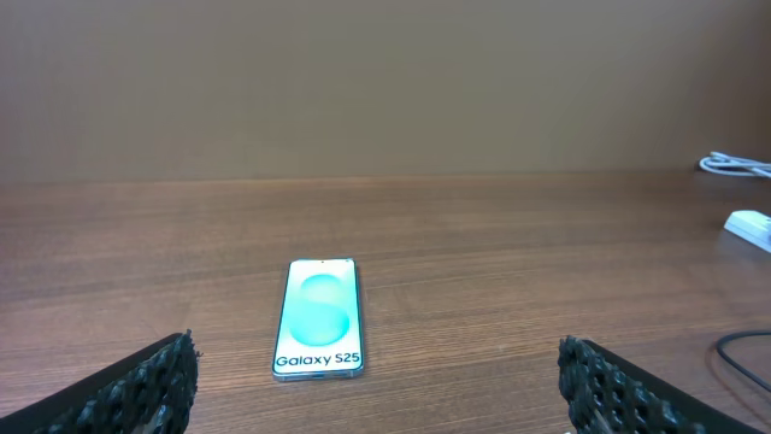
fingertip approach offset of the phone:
6 inches
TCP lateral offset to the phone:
2 inches left
